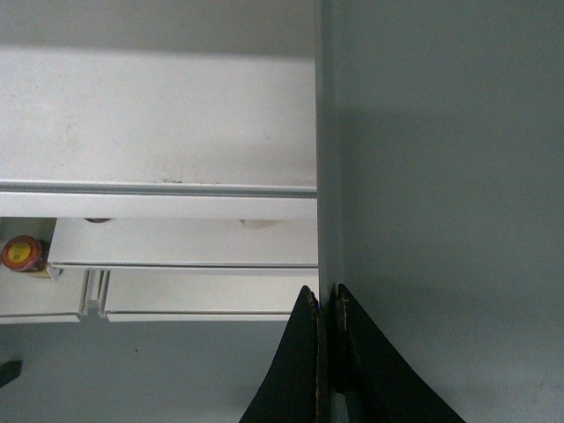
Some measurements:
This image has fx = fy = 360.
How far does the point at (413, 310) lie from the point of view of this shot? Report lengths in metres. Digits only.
0.103
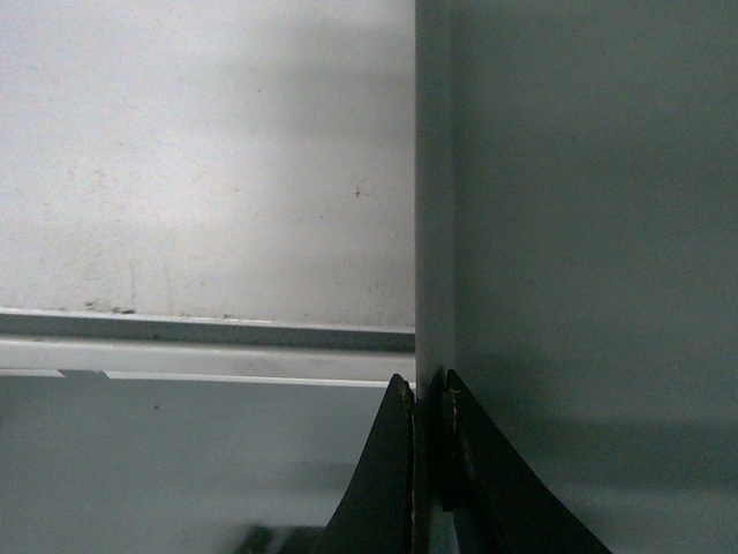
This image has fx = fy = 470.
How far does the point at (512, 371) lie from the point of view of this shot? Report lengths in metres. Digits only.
0.107
